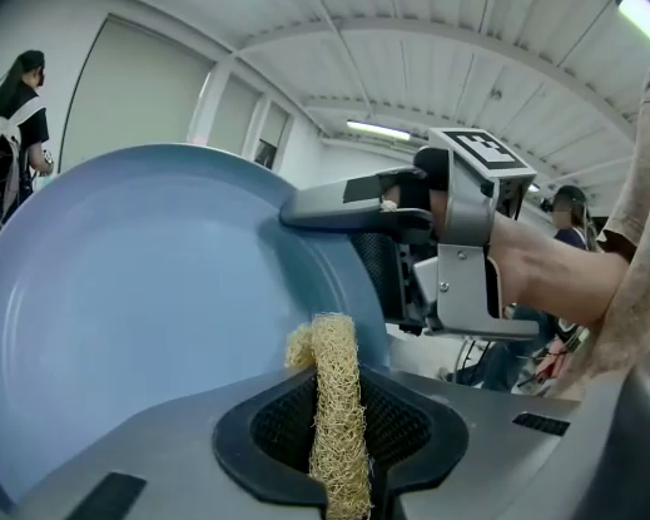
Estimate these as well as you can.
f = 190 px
<question>pixel column 375, row 124 further from lens than pixel column 182, row 123</question>
<answer>yep</answer>
<question>pixel column 443, row 120 further from lens than pixel column 306, row 238</question>
<answer>yep</answer>
<question>pixel column 226, row 137 further from lens than pixel column 274, row 114</question>
<answer>nope</answer>
<question>What's the camera depth reading for pixel column 356, row 144? In meters, please. Round it.</question>
<answer>approx. 4.0 meters</answer>
<question>In three-dimensional space, how far apart are pixel column 226, row 137 and pixel column 274, row 114? In meters, please. Round it.</question>
<answer>approx. 1.2 meters</answer>
<question>how far apart pixel column 306, row 238 and pixel column 375, row 124
In meters, please. Round it.</question>
<answer>approx. 3.8 meters</answer>
